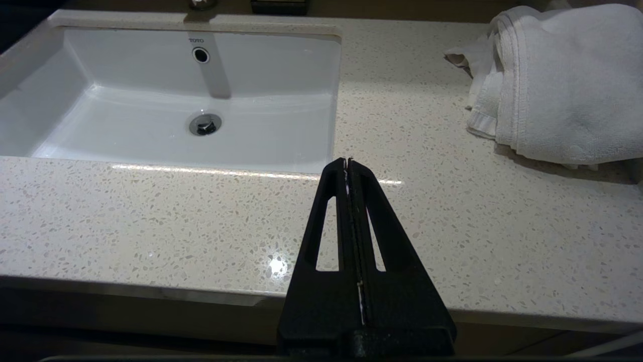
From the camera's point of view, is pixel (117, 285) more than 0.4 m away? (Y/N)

N

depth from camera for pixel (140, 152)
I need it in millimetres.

The range from the camera to pixel (140, 152) is 520 mm.

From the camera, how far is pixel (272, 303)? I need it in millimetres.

From where the picture was taken, pixel (272, 303) is about 227 mm away.

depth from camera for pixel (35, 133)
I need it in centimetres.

The distance between the lens and pixel (35, 133) is 49.4 cm.

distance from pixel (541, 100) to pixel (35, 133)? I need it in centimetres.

Taking depth into account, pixel (541, 100) and pixel (35, 133) are 66.6 cm apart.

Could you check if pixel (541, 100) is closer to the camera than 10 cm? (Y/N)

N

